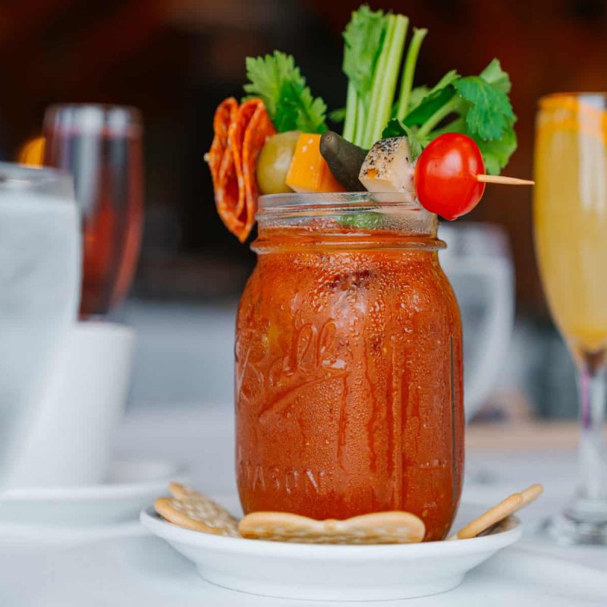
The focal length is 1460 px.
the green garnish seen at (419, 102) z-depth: 57.9 centimeters
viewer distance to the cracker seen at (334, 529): 50.9 centimeters
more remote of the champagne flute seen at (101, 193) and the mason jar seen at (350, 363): The champagne flute
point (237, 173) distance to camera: 57.7 centimeters
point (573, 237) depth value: 68.4 centimeters
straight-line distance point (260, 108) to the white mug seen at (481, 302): 27.3 centimeters
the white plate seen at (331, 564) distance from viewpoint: 49.9 centimeters
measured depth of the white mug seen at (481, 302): 81.5 centimeters
